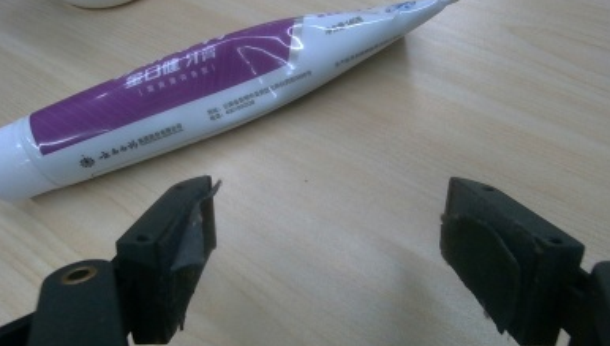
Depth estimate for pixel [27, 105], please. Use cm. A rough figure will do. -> Approx. 17 cm.
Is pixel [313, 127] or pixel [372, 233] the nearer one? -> Pixel [372, 233].
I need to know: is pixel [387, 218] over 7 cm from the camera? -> Yes.
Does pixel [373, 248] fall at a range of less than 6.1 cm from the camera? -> No.
